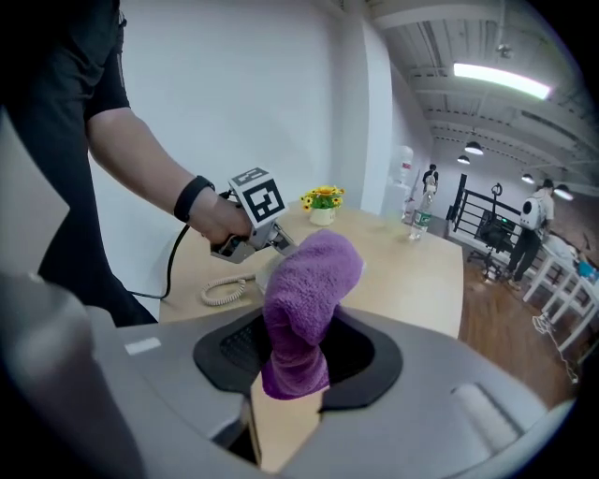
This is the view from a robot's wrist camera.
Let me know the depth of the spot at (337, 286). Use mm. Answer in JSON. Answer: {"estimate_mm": 86}
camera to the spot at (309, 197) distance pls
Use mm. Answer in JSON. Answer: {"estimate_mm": 561}
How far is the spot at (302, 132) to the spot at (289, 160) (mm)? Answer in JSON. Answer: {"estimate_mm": 232}
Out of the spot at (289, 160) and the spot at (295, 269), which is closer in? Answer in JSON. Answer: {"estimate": "spot at (295, 269)"}
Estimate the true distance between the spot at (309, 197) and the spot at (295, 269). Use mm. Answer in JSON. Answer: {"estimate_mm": 509}
